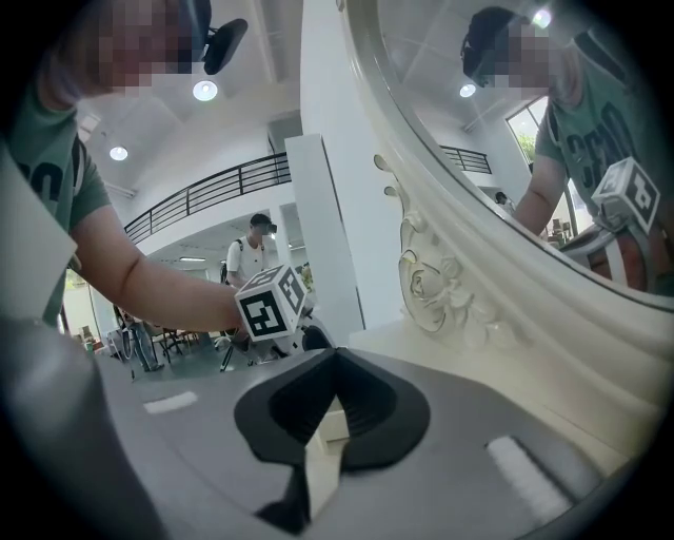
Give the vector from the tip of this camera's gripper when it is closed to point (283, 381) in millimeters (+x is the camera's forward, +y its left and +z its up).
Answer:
(-43, 18, 0)

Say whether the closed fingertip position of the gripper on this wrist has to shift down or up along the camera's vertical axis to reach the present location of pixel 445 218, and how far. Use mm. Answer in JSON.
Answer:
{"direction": "up", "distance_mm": 103}

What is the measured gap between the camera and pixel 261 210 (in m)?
2.728

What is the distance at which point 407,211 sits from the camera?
8.65 inches

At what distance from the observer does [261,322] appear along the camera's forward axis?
17.1 centimetres

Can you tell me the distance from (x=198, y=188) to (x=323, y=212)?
12.526 ft

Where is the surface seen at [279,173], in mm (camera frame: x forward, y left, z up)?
(2819, 1166, 1915)

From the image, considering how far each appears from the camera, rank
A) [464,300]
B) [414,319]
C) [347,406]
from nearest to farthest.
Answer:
[347,406], [464,300], [414,319]

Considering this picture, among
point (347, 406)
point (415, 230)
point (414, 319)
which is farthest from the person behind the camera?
point (414, 319)

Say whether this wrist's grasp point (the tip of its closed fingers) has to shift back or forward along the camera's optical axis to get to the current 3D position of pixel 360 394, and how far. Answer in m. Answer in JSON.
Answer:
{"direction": "back", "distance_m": 0.029}

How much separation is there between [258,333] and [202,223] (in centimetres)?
384.4

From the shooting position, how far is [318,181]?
2.897 ft

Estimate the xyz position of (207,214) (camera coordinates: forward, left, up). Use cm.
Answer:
(267.5, 269.0, 112.5)

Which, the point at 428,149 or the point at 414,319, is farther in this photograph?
the point at 414,319

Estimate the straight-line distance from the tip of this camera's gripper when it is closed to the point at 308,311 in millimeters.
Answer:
142

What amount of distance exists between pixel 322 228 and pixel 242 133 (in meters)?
3.890

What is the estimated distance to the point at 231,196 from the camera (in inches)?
108.39

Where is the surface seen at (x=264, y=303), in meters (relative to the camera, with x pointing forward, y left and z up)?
(0.168, 0.082, -0.039)

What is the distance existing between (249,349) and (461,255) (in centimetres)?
30.8

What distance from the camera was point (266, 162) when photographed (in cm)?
277.5

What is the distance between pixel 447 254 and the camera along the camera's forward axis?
0.158 meters

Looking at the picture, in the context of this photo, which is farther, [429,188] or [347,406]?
[429,188]

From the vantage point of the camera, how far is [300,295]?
0.216 meters

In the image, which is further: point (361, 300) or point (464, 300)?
point (361, 300)

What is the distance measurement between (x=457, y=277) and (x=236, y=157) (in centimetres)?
420.3

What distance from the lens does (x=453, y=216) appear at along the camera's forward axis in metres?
0.128

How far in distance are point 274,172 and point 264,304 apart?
3.515 m
